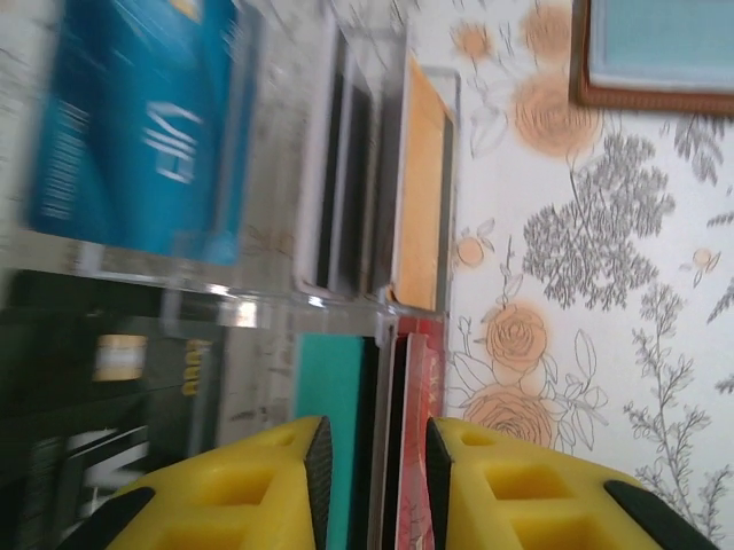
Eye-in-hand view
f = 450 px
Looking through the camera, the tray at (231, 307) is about 0.130m away.
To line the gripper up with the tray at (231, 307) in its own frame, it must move 0.006m up.
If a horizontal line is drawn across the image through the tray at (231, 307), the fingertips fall below it.
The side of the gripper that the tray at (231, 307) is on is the left.
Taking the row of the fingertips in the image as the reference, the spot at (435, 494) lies below it.
